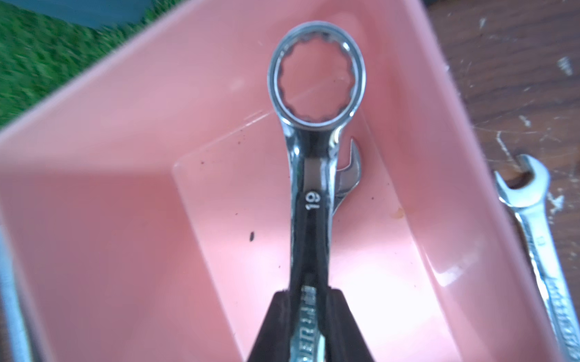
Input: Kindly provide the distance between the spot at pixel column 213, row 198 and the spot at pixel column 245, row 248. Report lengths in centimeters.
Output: 4.0
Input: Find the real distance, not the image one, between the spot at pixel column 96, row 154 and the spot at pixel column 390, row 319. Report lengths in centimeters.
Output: 18.6
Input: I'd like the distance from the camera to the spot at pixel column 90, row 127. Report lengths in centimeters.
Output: 10.3
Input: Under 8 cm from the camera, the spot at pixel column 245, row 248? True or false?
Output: False.
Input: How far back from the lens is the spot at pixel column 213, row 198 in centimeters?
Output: 16.5
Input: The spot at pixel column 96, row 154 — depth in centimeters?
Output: 11.5
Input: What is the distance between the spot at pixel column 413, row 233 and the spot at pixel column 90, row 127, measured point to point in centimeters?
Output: 17.5
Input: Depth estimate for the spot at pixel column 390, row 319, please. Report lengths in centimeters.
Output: 14.5
